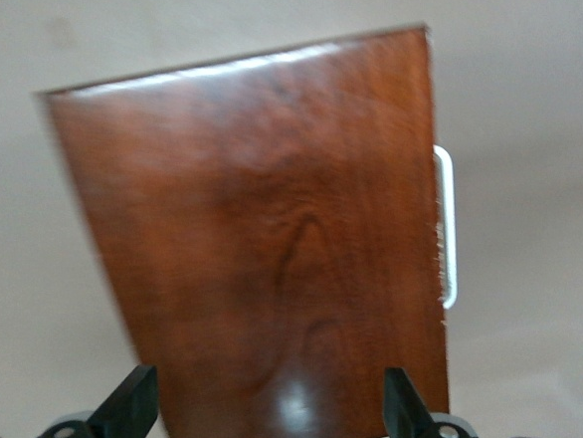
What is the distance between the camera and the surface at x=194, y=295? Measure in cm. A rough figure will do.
29

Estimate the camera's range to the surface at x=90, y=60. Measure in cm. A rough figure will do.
43

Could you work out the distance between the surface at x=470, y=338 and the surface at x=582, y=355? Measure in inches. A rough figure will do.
8

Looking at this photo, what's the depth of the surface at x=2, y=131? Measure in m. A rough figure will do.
0.44

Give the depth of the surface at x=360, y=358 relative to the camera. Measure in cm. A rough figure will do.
33

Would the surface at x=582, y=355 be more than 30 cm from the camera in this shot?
yep

